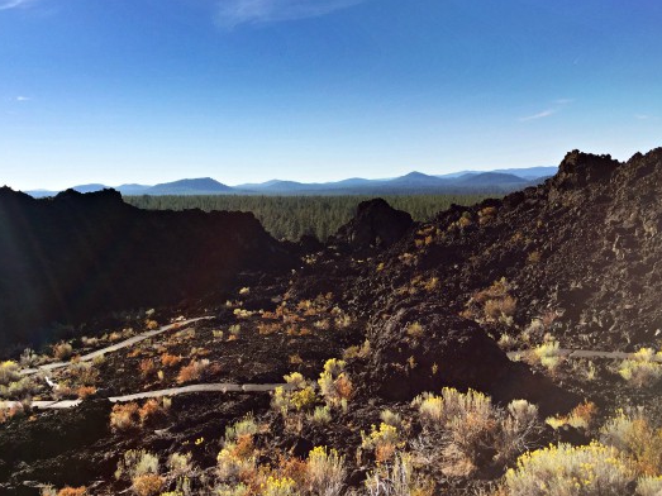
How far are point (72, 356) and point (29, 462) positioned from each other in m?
14.4

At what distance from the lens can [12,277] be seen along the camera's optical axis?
116 ft

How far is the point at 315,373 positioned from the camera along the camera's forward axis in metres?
15.6

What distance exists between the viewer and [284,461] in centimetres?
824

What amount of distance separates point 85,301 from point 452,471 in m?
37.4

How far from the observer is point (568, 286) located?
18976 mm

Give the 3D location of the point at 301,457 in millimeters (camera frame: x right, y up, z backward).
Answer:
(-579, -4159, -8741)

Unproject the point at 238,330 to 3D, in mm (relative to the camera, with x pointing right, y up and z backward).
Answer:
(-4995, -4486, -23751)

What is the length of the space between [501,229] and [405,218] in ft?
70.3

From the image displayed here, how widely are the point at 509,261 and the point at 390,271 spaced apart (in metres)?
8.30

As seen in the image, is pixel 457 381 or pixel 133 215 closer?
pixel 457 381

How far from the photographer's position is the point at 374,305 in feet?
86.6

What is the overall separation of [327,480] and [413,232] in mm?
31055

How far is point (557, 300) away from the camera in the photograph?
1821cm

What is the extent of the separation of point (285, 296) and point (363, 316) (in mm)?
8211

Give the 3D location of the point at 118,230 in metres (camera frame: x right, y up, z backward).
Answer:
(-22.80, 1.82, -46.93)

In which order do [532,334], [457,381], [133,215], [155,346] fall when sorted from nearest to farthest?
[457,381]
[532,334]
[155,346]
[133,215]

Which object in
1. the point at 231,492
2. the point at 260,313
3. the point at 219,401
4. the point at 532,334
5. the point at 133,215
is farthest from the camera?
the point at 133,215

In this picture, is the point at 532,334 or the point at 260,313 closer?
the point at 532,334

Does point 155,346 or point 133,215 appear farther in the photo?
point 133,215

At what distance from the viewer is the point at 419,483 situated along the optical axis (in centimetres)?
685

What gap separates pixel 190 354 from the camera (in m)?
19.5

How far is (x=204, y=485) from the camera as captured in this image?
822 cm
